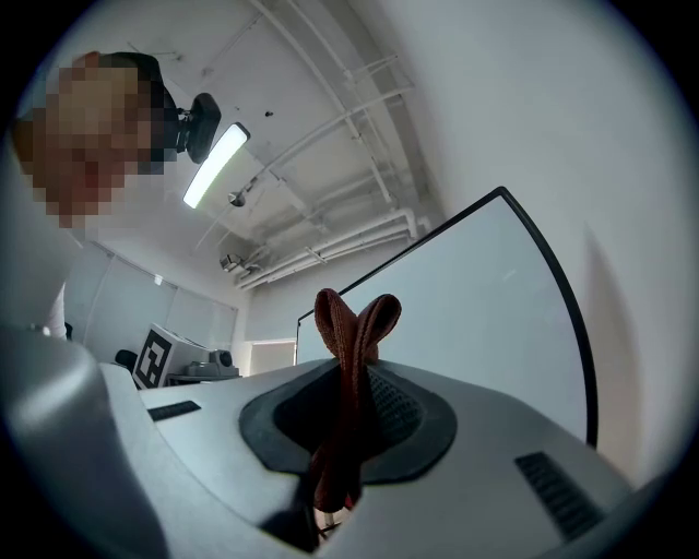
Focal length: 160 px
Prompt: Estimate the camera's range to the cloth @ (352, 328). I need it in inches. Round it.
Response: I'd say 4 inches.

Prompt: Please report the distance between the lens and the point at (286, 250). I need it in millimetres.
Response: Somewhere near 3045 millimetres.

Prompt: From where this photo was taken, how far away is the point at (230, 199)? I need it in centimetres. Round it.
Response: I'd say 139 centimetres.

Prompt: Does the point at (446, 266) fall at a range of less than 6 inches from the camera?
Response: No

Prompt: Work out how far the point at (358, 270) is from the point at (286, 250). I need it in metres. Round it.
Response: Best guess: 1.64 metres.

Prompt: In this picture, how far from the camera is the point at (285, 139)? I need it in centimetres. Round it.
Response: Roughly 163 centimetres.

